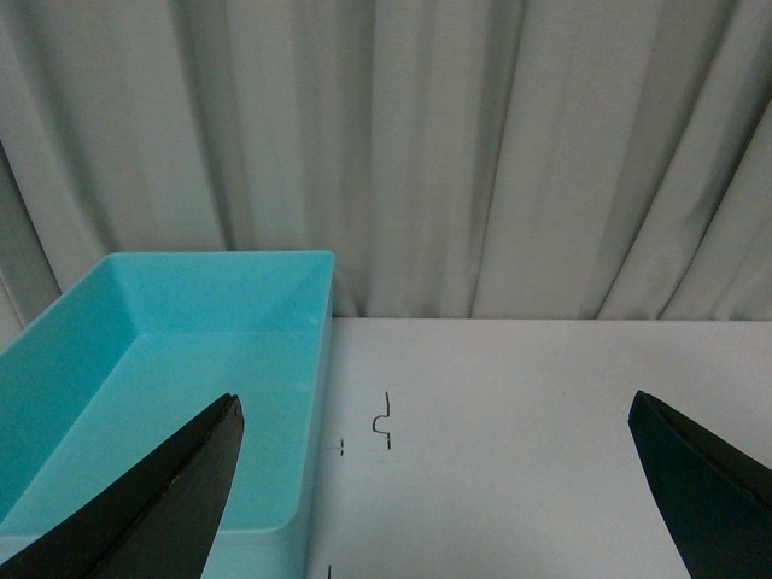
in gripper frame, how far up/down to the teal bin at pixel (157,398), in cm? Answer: 24.8 cm down
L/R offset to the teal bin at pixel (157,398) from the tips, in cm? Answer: 22.9 cm to the left
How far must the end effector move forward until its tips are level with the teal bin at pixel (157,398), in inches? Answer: Roughly 10.8 in
